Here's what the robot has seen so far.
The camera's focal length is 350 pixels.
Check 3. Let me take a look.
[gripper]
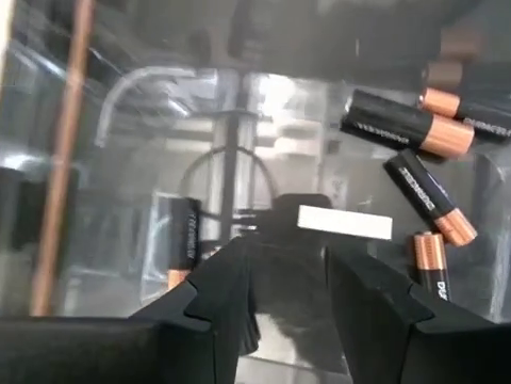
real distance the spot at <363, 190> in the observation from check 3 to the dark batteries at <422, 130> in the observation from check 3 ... 3.2cm
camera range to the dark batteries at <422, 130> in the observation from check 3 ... 13.5cm
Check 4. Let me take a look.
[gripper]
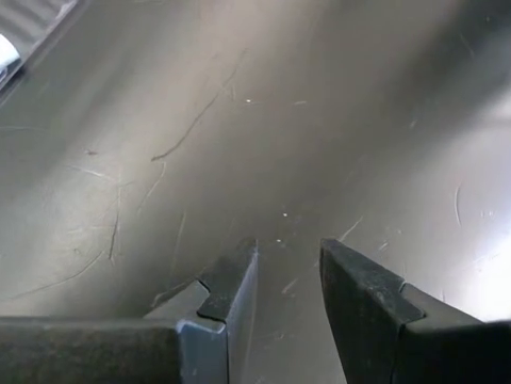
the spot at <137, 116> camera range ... 16.5cm
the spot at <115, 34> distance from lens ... 17.1cm
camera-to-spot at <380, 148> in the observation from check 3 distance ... 14.6cm
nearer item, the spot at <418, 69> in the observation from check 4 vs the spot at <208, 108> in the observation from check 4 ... the spot at <208, 108> in the observation from check 4
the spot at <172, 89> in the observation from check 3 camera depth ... 15.7cm
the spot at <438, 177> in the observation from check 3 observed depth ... 14.3cm
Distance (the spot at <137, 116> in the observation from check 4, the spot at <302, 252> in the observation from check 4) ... 10.6cm
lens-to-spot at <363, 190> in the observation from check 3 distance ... 14.5cm
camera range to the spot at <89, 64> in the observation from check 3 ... 16.2cm
